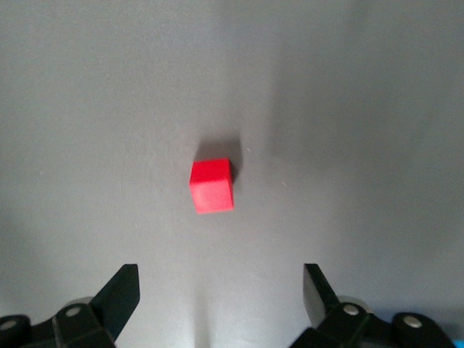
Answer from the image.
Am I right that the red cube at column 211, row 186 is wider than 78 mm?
no
